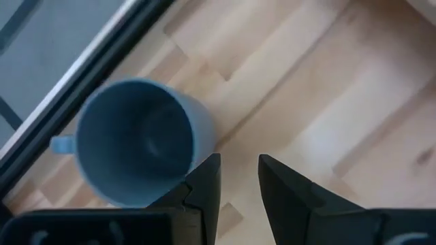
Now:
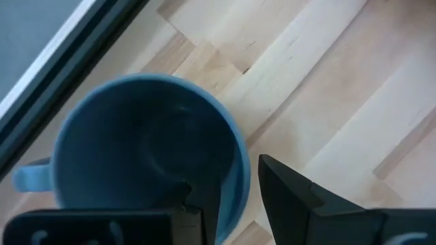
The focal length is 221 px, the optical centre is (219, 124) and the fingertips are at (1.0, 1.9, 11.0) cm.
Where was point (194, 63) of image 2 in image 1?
[187, 72]
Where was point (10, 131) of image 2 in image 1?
[44, 124]
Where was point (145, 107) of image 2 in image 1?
[144, 104]
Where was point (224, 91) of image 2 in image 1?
[208, 95]
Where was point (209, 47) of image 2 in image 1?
[200, 59]
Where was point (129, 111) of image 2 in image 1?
[130, 106]
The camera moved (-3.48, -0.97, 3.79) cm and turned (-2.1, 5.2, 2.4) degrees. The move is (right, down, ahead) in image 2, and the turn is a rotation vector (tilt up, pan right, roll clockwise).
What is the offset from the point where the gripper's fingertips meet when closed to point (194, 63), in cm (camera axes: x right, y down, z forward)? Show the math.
In image 1: (187, 72)
Lens distortion: small
With the camera's turn undone = (187, 72) rotated by (2.1, -5.2, -2.4) degrees = (163, 64)
Parallax in x = 163 - 194 = -31 px
Pixels from centre = 163 - 219 = -56 px
Depth = (focal length * move right - pixels from centre * move ahead) / parallax = (221 * (-3.48) - (-56) * 3.79) / (-31) = (-769.08 - (-212.24)) / (-31) = -556.84 / (-31) = 18.0 cm
Right of the camera = (x - centre x) * depth / focal length = (194 - 219) * 18.0 / 221 = -2.0 cm
Down from the camera = (y - centre y) * depth / focal length = (63 - 124) * 18.0 / 221 = -5.0 cm
Offset = (right, down, depth) - fingertips = (-2.0, -5.0, 18.0) - (1.0, 1.9, 11.0) = (-3.0, -6.9, 7.0) cm
Between the fingers? no
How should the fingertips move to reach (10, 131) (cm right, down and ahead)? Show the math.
In image 1: (44, 124)
Lens distortion: small, but the point shifts too little to triangulate reliably
Estimated depth ~ 17.8 cm
Right of the camera ~ -17.1 cm
Down from the camera ~ 0.5 cm
Offset = (right, down, depth) - fingertips = (-17.1, 0.5, 17.8) - (1.0, 1.9, 11.0) = (-18.1, -1.4, 6.8) cm
Between the fingers? no
